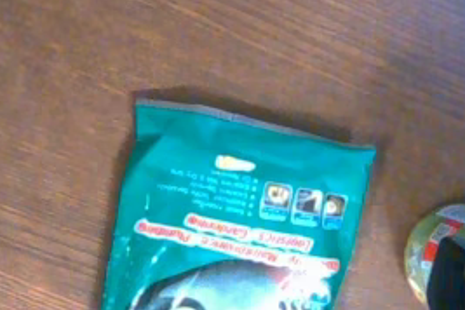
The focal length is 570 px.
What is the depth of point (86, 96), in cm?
33.7
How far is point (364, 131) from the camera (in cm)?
34.3
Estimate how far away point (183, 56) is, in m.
0.342
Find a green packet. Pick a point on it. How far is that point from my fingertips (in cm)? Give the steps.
Where the fingertips would meet: at (149, 274), depth ≈ 9.5 cm
Green packet: at (244, 188), depth ≈ 31.2 cm
Ahead = object depth − fingertip depth = 31.2 − 9.5 = 21.7 cm
Right of the fingertips ≈ 5.0 cm
Down from the fingertips ≈ 3.0 cm
Distance = √(ahead² + right² + down²) = √(21.7² + 5.0² + 3.0²) = 22.5 cm
